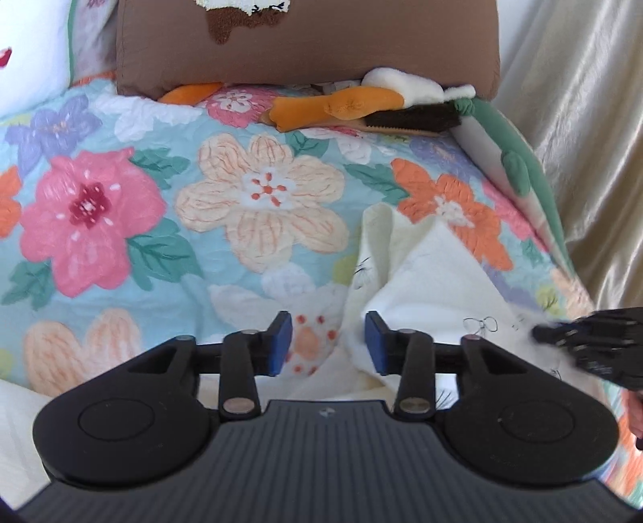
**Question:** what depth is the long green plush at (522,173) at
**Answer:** 36.7 centimetres

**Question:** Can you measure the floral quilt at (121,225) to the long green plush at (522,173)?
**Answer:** 49.4 centimetres

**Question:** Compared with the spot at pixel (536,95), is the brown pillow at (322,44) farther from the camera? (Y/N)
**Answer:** N

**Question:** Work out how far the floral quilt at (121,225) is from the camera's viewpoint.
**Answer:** 19.4 centimetres

